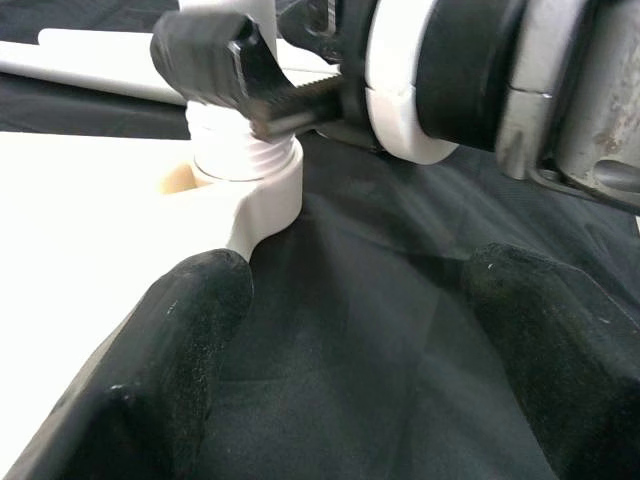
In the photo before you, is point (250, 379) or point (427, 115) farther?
point (250, 379)

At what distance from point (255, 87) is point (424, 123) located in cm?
4.6

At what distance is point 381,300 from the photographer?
0.547 feet

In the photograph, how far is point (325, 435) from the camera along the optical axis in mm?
127

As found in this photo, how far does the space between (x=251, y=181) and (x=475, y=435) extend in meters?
0.120

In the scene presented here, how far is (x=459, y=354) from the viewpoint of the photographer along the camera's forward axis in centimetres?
15.1

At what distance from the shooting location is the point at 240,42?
0.334 ft

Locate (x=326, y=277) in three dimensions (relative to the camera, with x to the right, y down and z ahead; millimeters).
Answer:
(0, 17, 174)

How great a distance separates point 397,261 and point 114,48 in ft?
0.803

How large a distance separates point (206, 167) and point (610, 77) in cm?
13.2

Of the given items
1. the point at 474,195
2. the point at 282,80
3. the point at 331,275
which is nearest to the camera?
the point at 282,80

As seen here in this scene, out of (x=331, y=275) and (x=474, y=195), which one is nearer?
(x=331, y=275)

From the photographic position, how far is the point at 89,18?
1.180 feet

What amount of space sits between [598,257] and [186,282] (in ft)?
0.648

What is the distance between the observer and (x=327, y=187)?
0.218 metres

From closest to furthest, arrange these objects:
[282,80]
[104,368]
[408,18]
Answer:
[104,368] → [408,18] → [282,80]

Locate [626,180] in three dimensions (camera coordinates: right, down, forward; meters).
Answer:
(0.056, -0.011, 0.075)

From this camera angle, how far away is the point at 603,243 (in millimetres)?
201

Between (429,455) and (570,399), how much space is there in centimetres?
7.4

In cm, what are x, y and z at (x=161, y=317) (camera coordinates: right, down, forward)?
(-2.7, 1.3, 6.6)

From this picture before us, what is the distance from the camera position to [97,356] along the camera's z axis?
61 mm

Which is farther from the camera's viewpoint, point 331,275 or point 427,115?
point 331,275

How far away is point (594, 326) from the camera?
0.061 metres
